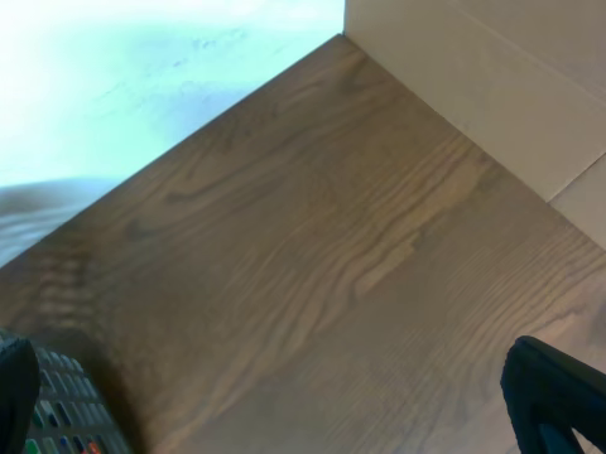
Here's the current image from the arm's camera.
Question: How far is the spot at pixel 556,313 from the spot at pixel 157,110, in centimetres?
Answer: 57.1 centimetres

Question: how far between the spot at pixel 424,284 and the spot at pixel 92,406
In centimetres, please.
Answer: 41.5 centimetres

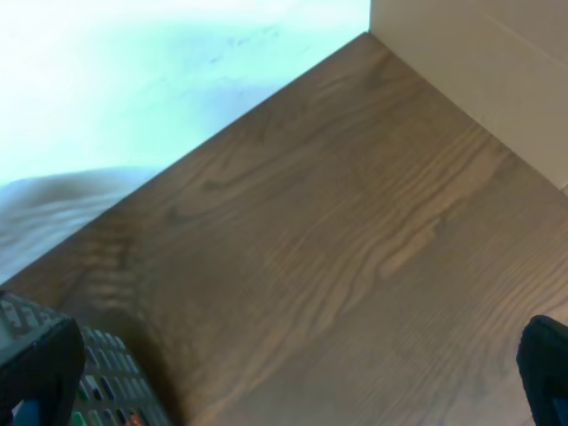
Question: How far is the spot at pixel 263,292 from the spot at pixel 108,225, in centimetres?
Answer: 27.6 centimetres

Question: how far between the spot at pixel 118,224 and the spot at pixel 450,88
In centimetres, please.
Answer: 55.9 centimetres

